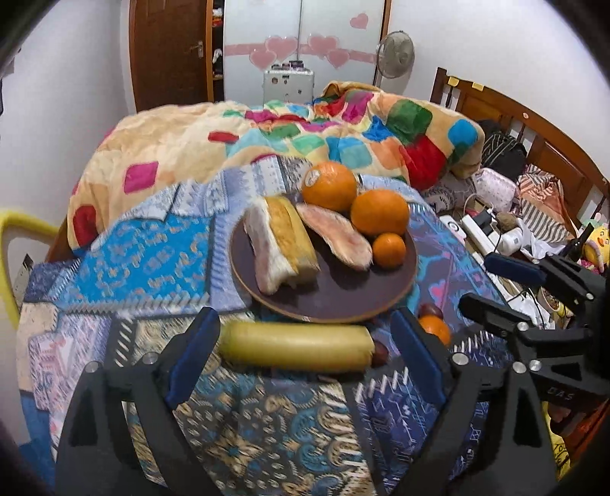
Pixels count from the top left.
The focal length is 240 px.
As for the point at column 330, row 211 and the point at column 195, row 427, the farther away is the point at column 330, row 211.
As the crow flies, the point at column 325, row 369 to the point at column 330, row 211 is 165 millimetres.
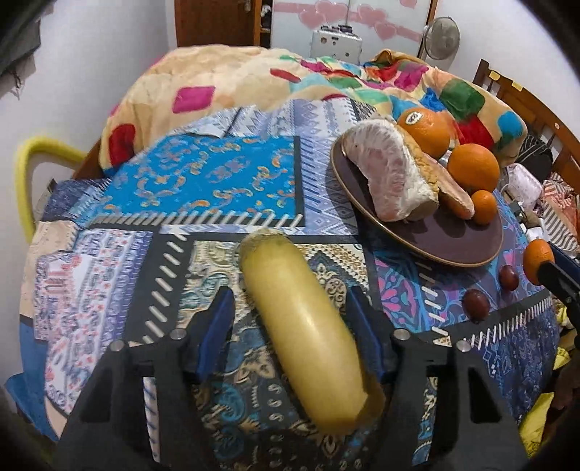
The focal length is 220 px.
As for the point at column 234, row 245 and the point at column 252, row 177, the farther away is the point at column 252, row 177.
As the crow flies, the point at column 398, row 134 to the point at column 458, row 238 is 104 millimetres.
